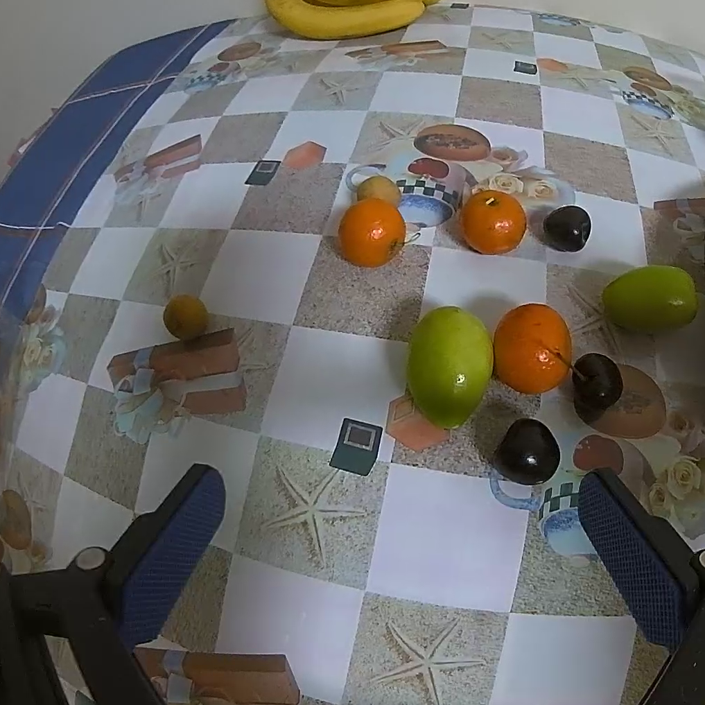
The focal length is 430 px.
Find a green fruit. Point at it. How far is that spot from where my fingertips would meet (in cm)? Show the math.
Where the fingertips would meet: at (397, 453), depth ≈ 13.1 cm
Green fruit: at (450, 363), depth ≈ 17.6 cm
Ahead = object depth - fingertip depth = 17.6 - 13.1 = 4.5 cm
Right of the fingertips ≈ 2.2 cm
Down from the fingertips ≈ -2.6 cm
Total distance = √(ahead² + right² + down²) = √(4.5² + 2.2² + (-2.6)²) = 5.6 cm
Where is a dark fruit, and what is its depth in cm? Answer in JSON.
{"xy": [527, 457], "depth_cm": 17.1}
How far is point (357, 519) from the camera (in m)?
0.18
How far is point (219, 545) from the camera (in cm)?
18.2
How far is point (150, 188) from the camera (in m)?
0.29
